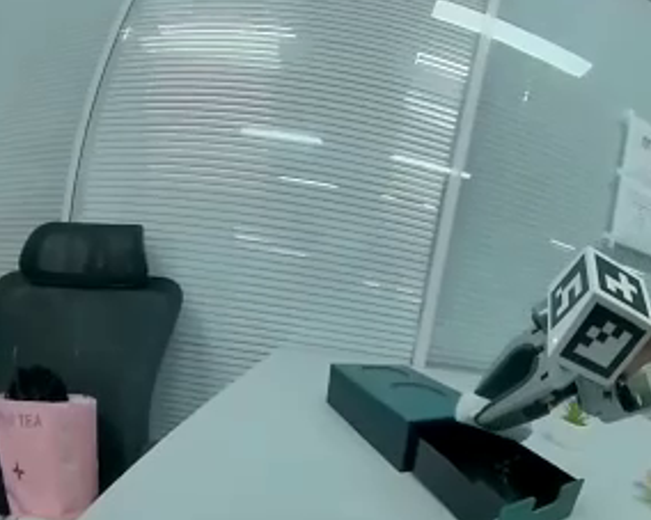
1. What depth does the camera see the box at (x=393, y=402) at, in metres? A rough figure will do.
The depth is 0.40 metres.
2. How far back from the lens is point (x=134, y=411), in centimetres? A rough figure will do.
78 centimetres.
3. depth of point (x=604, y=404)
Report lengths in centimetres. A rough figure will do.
Roughly 22 centimetres.
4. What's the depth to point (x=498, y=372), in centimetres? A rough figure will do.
Depth: 32 centimetres.
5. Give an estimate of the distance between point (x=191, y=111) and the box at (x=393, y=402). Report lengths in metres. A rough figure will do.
About 1.01 metres apart.
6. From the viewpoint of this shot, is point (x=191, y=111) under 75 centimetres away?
no
